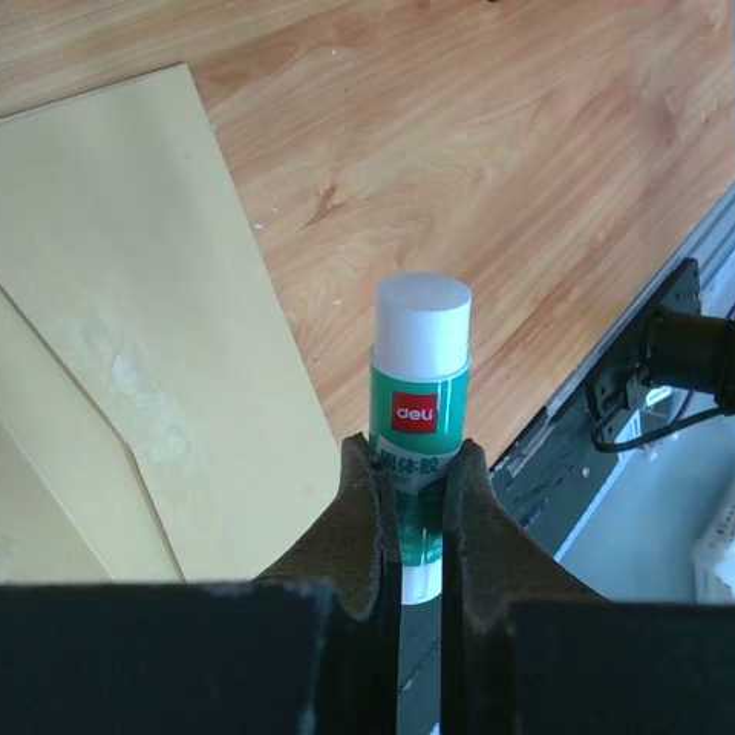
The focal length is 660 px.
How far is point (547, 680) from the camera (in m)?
0.031
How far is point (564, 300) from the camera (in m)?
0.461
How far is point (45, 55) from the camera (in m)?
0.201
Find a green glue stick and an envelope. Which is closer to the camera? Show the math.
Green glue stick: at (420, 356), depth ≈ 11.7 cm
Envelope: at (86, 412), depth ≈ 23.0 cm
Depths: 11.7 < 23.0
Closer: green glue stick
